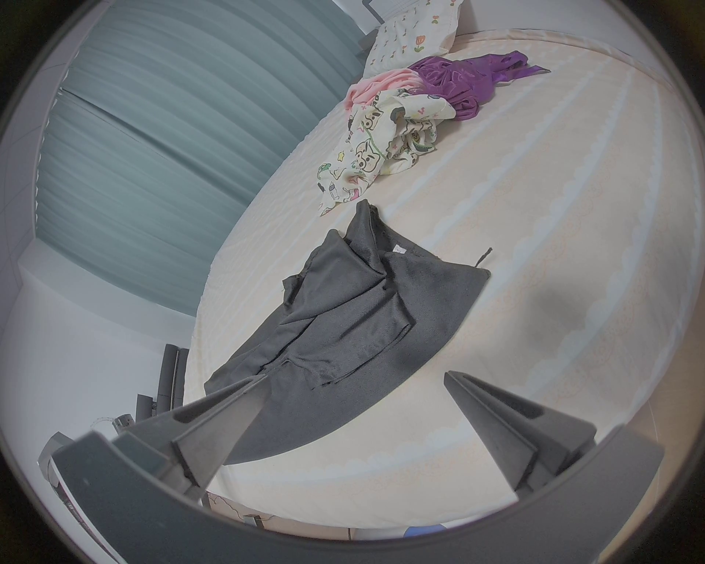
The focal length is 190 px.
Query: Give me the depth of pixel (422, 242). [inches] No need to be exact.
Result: Close to 8 in.
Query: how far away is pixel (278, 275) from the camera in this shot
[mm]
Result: 375 mm, roughly.
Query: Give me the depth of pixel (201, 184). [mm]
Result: Around 1176 mm.
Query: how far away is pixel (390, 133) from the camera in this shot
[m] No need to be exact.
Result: Estimated at 0.21 m.
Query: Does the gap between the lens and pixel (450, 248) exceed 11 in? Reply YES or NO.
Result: NO
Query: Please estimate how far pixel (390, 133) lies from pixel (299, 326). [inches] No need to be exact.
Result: It's about 11 in.
